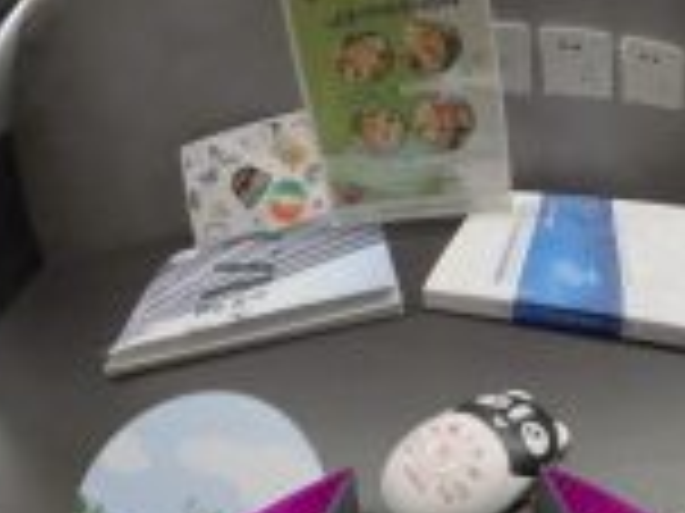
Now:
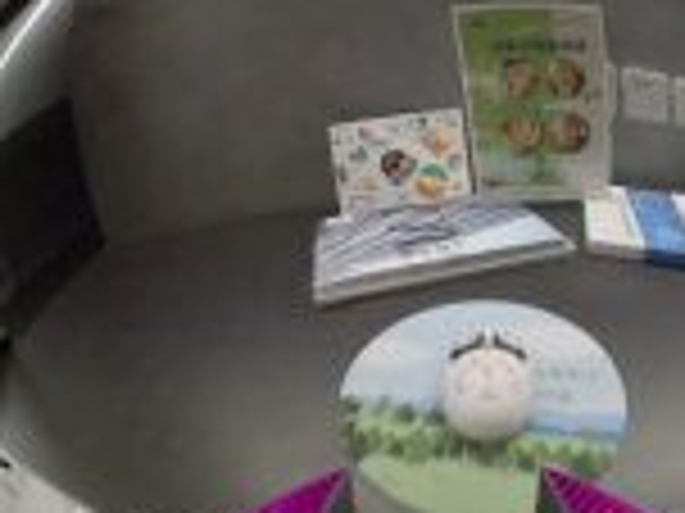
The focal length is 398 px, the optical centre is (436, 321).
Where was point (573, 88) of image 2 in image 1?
[444, 59]
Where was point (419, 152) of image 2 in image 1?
[273, 165]
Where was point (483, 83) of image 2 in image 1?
[321, 72]
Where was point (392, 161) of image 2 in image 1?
[243, 179]
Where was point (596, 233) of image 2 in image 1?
[439, 277]
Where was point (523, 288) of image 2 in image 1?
[299, 370]
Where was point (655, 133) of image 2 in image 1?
[594, 115]
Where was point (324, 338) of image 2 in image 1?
[98, 417]
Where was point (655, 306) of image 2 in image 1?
hidden
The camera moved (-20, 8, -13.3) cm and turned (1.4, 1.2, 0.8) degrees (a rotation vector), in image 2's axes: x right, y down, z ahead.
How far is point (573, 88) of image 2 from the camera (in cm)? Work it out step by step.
Match in image 1: (444, 59)
Lens distortion: too large to triangulate
Estimated depth ≈ 47.3 cm
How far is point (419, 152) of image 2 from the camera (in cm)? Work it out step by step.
Match in image 1: (273, 165)
Lens distortion: too large to triangulate
Estimated depth ≈ 59.3 cm
